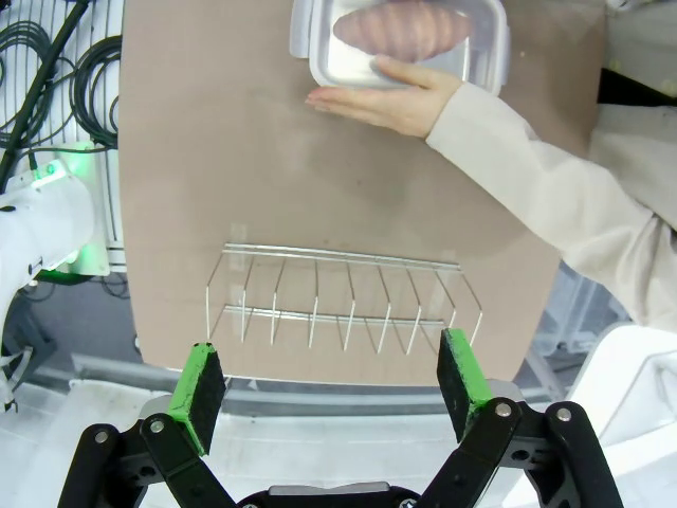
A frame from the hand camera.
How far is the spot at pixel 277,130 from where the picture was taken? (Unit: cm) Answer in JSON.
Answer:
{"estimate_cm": 41}
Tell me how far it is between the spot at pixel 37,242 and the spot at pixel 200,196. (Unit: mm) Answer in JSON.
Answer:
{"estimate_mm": 262}
